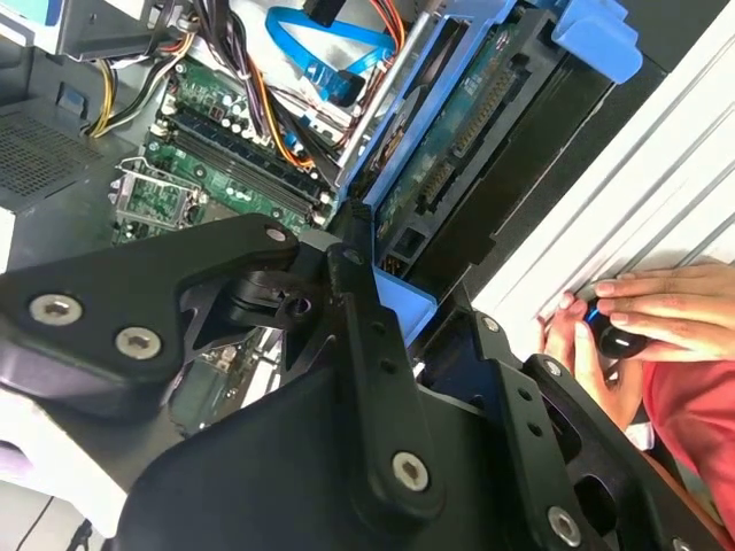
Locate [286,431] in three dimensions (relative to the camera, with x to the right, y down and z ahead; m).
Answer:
(-0.012, 0.024, 0.068)

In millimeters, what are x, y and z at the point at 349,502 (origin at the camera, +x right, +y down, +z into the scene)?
(-2, 31, 62)

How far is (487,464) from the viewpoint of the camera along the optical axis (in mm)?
79

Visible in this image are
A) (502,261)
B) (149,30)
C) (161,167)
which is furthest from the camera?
(161,167)

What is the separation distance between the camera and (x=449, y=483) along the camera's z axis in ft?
0.23

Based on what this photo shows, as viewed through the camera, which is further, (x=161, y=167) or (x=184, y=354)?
(x=161, y=167)

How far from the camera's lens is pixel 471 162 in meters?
0.12

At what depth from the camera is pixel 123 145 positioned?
1.293 ft

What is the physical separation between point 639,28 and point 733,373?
524 mm

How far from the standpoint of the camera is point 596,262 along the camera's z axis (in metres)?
0.44

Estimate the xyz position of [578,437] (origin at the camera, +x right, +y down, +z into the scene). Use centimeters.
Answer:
(4.8, 3.7, 10.1)

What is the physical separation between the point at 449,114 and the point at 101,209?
365 mm

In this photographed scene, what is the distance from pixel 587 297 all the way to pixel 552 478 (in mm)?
413

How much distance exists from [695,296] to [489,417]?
0.38 m

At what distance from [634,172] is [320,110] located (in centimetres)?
27.7

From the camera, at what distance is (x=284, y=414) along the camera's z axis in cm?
7.0

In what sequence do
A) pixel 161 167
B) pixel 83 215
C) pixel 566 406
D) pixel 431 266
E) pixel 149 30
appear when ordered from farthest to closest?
pixel 161 167
pixel 83 215
pixel 149 30
pixel 431 266
pixel 566 406

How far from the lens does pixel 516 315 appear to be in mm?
477

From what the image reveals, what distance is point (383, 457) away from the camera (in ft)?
0.20

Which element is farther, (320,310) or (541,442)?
(320,310)

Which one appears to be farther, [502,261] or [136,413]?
[502,261]

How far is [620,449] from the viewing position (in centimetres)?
9.4

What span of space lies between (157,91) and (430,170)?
0.33m
